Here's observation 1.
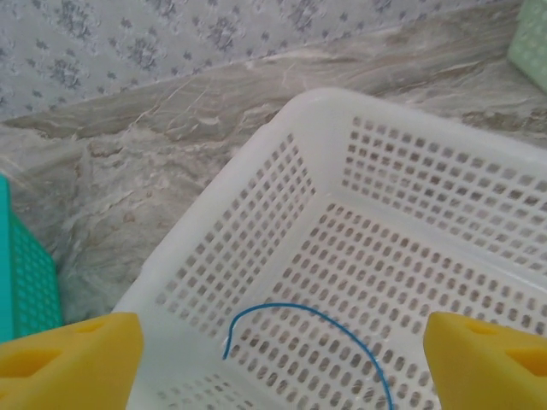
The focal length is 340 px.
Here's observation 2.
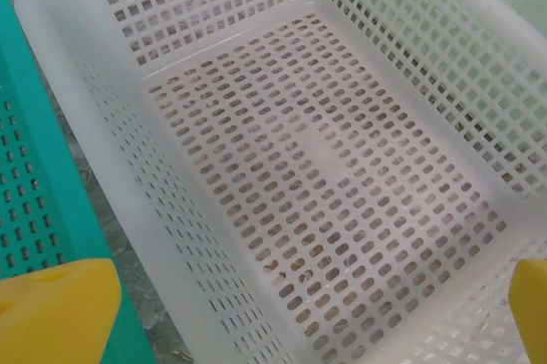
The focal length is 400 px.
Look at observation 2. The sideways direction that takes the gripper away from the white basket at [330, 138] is left.
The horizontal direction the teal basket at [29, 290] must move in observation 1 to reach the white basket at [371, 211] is right.
